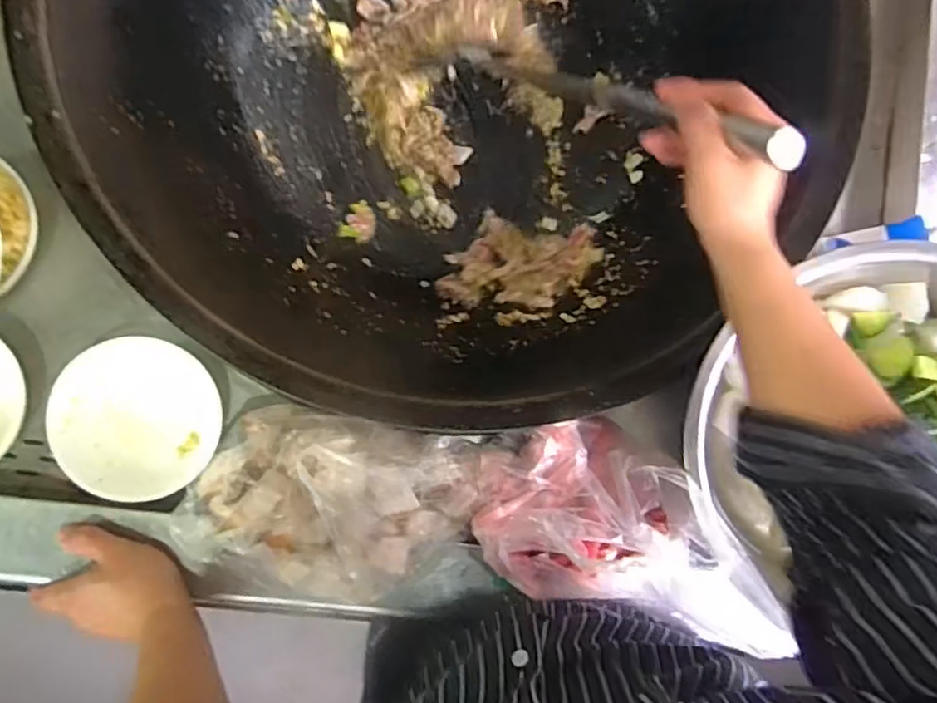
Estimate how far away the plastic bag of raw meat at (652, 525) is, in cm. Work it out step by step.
Edges: (470, 529), (785, 613)
Real span ≈ 29.3 cm
Apparent span = √((785 − 470)² + (613 − 529)²) = 326 px
Focal length ≈ 650 px
Depth = focal length × real span ÷ apparent span = 650 × 29.3 ÷ 326 = 58.4 cm
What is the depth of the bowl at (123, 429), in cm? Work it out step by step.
Edges: (44, 419), (222, 419)
Real span ≈ 17.0 cm
Apparent span = 222 − 44 = 178 px
Depth = focal length × real span ÷ apparent span = 650 × 17.0 ÷ 178 = 62.1 cm
